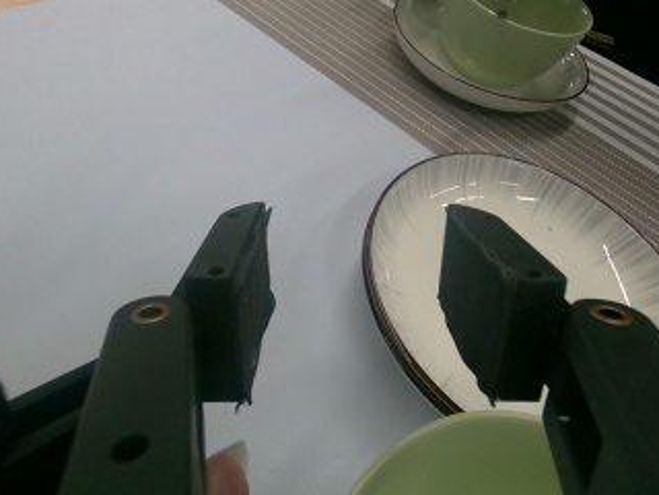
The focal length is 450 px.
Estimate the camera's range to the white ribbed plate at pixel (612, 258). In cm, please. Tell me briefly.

About 26.7 centimeters from the camera.

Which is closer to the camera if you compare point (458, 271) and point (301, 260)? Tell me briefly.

Closer: point (458, 271)

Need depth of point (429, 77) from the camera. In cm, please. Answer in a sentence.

It's about 36.2 centimeters away.

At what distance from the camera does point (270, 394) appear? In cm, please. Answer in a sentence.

The depth is 20.3 centimeters.

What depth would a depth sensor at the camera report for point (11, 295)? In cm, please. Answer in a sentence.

It's about 20.4 centimeters away.

